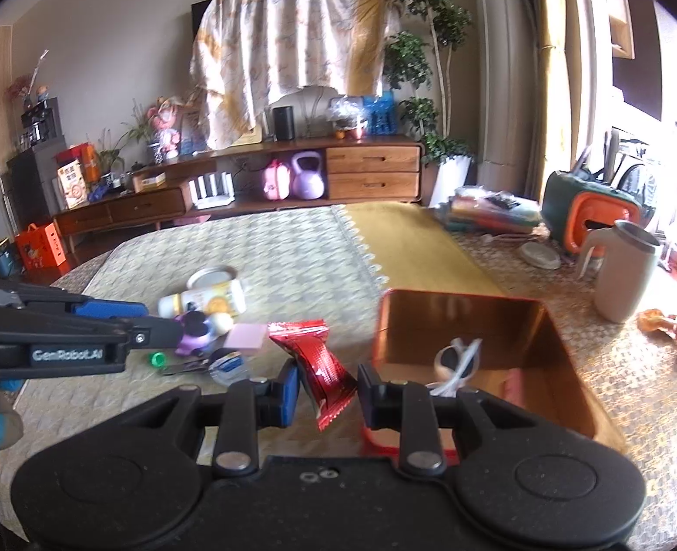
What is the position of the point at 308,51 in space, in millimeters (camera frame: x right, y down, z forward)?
(-159, -1251, 1491)

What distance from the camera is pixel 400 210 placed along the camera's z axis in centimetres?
68.9

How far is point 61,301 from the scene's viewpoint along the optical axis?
15.4 centimetres

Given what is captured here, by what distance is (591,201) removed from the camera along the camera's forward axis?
43.0 cm

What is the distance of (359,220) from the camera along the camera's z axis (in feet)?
2.118

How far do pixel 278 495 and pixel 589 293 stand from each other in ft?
1.816

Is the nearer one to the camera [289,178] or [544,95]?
[544,95]

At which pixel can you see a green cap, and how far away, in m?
(156, 358), 0.320 m

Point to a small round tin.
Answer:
(226, 365)

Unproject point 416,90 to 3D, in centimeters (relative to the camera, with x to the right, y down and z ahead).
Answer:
(44.8, -106.2, 160.9)

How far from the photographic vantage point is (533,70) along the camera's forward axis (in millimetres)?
1236

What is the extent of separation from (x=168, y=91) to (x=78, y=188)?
37.00 inches

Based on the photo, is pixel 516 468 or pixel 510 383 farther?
pixel 510 383

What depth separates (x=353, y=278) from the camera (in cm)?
46.2

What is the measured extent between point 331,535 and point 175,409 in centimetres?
5.3

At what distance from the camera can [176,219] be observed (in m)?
1.718

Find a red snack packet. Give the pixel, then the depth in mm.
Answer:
(324,365), 130 mm

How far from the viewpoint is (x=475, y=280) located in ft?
1.478

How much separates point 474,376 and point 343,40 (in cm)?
184.9

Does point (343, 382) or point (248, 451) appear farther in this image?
point (343, 382)
